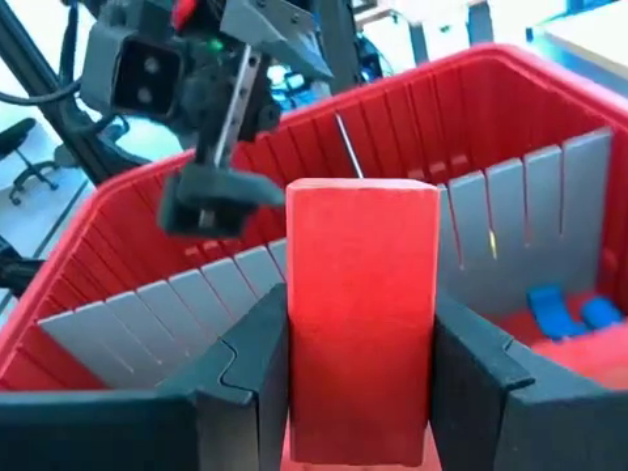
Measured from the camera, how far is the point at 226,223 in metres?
0.32

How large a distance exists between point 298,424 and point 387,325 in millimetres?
30

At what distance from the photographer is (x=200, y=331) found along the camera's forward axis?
0.42 m

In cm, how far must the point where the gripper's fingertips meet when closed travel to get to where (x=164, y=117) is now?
22.4

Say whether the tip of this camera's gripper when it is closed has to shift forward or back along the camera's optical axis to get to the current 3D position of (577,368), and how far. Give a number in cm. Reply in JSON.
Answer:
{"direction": "forward", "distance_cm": 8.7}

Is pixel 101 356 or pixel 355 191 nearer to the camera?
pixel 355 191

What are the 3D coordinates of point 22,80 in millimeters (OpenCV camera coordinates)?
(-351, -187, 511)

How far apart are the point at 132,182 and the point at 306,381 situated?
54.0cm

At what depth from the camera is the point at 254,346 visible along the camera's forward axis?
72mm

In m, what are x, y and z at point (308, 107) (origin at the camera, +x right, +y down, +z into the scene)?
(-0.007, -0.160, 0.531)

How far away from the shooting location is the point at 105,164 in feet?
1.89

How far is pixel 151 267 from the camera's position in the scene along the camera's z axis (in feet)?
1.95

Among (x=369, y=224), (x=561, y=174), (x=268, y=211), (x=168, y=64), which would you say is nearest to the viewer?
(x=369, y=224)

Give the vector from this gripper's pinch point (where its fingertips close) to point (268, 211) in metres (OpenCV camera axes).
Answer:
(-0.075, -0.052, 0.490)

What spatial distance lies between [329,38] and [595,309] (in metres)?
0.44

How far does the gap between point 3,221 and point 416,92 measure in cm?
417.1

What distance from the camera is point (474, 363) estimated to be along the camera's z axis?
69 millimetres

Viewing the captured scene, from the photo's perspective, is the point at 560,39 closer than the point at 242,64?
No

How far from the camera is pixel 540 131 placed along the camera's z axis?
43.4 cm

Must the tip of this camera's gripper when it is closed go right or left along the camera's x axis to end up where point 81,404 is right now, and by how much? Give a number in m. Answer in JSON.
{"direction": "left", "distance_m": 0.030}

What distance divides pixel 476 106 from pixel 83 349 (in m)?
0.53

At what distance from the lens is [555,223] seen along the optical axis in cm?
37.8

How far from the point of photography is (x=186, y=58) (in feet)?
0.90

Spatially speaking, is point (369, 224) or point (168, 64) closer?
point (369, 224)

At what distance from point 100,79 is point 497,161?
47.6cm

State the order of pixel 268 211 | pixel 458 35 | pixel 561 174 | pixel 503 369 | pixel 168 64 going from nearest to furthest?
pixel 503 369, pixel 168 64, pixel 561 174, pixel 268 211, pixel 458 35

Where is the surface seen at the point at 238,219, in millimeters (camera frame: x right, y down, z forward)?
(-57, -12, 321)
